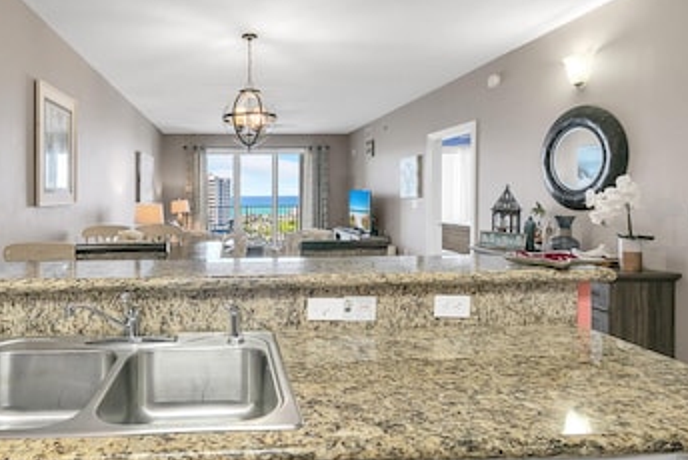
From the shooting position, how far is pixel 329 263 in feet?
7.10

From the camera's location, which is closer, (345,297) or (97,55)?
(345,297)

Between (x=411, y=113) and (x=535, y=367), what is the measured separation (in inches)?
252

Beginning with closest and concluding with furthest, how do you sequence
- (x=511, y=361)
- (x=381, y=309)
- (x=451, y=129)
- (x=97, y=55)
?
(x=511, y=361) → (x=381, y=309) → (x=97, y=55) → (x=451, y=129)

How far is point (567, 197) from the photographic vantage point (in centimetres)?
446

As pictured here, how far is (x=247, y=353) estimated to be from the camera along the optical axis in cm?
157

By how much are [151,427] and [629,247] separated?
3.33 m

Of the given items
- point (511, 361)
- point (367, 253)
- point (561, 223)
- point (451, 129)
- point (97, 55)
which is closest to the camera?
point (511, 361)

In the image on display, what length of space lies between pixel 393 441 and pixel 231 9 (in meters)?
3.58

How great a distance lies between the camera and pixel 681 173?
12.0 feet

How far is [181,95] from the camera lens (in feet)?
22.6

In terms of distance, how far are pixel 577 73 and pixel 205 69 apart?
9.77ft

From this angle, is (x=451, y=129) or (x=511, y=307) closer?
(x=511, y=307)

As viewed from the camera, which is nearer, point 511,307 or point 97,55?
point 511,307

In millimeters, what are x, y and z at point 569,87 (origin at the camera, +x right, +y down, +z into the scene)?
(1436, -914, 4600)

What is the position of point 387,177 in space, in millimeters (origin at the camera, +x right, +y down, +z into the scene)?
(512, -660, 8619)

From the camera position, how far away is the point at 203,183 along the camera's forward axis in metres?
10.3

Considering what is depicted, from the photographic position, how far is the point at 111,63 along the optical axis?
5.27 m

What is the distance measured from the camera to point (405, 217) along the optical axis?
26.3 ft

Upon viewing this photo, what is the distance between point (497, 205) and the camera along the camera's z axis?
5.21m

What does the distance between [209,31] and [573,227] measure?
2.80 meters

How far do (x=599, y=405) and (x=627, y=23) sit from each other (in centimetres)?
338

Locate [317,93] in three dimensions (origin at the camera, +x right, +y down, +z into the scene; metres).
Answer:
(-0.32, -1.41, 6.95)
